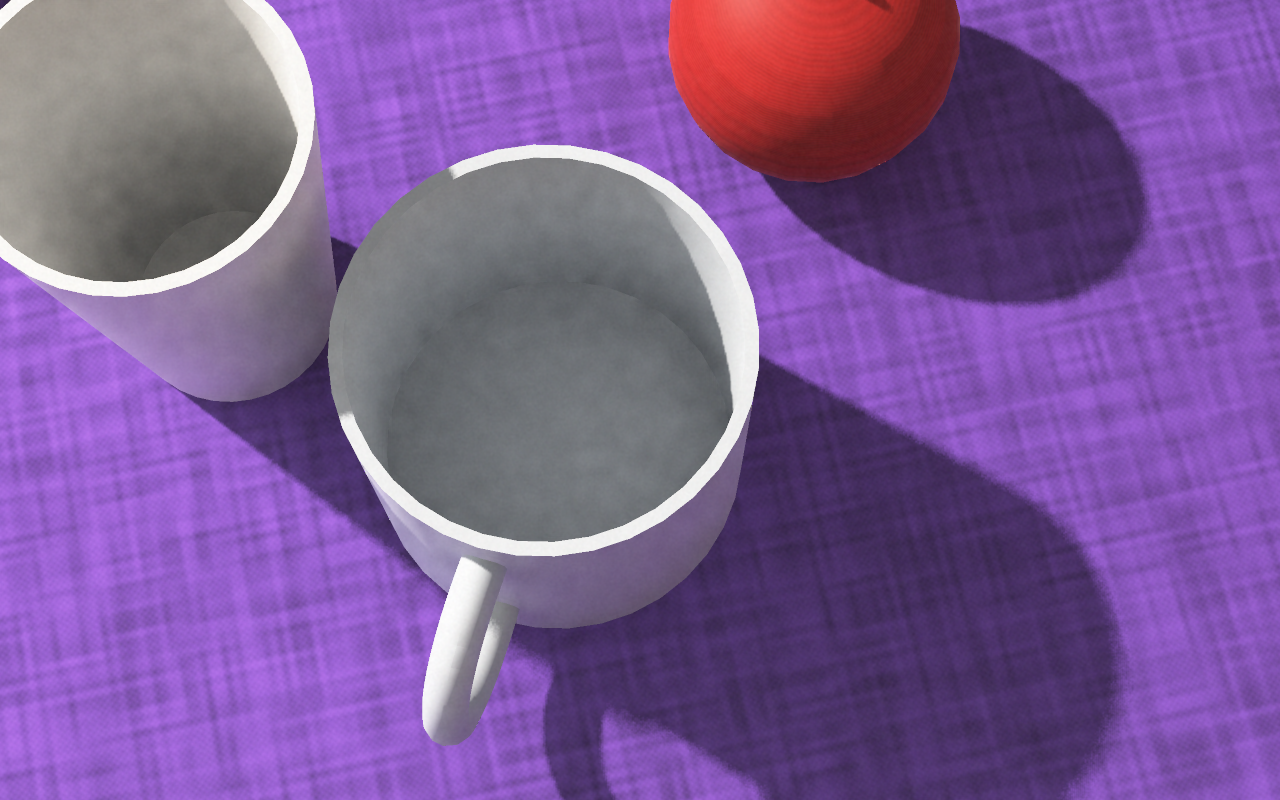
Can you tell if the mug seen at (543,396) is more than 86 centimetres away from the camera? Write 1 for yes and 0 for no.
0
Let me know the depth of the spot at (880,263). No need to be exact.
The spot at (880,263) lies at roughly 54 centimetres from the camera.
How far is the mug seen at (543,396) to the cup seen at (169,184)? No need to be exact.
From the mug seen at (543,396) to the cup seen at (169,184) it is 10 centimetres.
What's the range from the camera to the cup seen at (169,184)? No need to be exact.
The distance between the lens and the cup seen at (169,184) is 52 centimetres.
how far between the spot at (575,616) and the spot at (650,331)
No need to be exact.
Measured point to point, the spot at (575,616) and the spot at (650,331) are 8 centimetres apart.
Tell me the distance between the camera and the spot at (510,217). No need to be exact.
The spot at (510,217) has a depth from the camera of 49 centimetres.
